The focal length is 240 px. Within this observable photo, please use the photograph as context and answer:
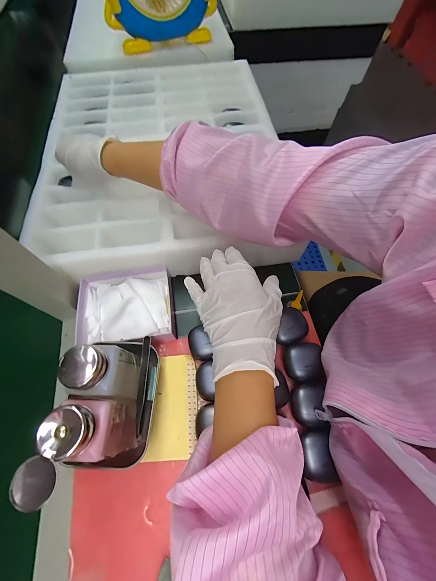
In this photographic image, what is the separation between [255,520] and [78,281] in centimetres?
36.6

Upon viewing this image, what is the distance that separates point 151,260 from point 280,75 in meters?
0.950

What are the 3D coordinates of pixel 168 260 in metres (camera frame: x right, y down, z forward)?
(-0.076, -0.047, 0.368)

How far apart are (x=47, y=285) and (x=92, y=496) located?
0.834 feet

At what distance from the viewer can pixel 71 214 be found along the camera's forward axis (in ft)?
1.295

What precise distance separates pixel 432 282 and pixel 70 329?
17.36 inches

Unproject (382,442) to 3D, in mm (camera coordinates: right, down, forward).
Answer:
(111, 103, 162)

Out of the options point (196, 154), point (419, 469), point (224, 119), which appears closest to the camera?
point (419, 469)

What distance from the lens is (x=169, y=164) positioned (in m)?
0.284

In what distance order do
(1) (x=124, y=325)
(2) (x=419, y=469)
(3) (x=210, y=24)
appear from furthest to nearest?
(3) (x=210, y=24)
(1) (x=124, y=325)
(2) (x=419, y=469)

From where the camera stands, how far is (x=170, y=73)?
0.561 m

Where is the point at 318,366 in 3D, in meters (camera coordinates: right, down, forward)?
(0.132, 0.100, 0.315)

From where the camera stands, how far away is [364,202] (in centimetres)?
19.9

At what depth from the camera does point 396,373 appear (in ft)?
0.721

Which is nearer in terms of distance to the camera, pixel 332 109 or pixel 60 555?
pixel 60 555

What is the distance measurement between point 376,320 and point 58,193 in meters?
0.502

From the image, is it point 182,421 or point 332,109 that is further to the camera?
point 332,109

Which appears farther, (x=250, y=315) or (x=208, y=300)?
(x=208, y=300)

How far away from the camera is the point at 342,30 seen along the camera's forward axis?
788mm

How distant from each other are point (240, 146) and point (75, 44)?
1096 mm

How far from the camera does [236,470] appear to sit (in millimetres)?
155

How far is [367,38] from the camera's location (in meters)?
0.818

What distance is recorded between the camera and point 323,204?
0.743 ft
